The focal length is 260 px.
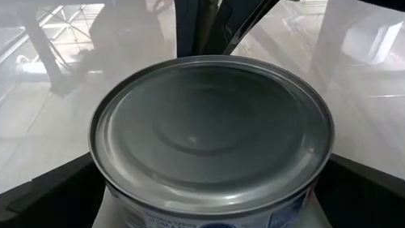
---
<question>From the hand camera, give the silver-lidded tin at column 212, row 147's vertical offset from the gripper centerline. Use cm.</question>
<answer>up by 1.6</answer>
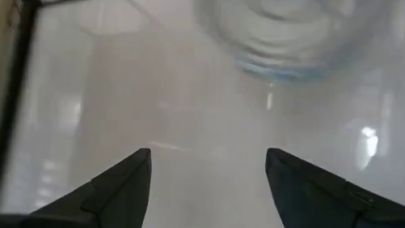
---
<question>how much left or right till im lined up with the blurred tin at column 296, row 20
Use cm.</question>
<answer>right by 10.2</answer>
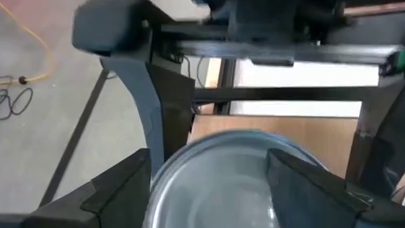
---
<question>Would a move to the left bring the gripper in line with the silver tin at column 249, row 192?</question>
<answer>No</answer>
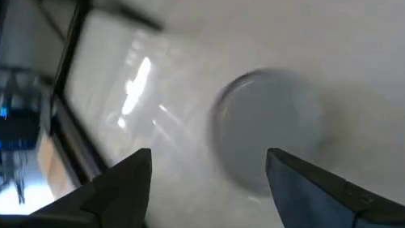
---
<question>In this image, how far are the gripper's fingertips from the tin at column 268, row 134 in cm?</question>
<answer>12.2</answer>
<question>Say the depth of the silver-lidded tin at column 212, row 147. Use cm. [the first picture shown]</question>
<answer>8.6</answer>
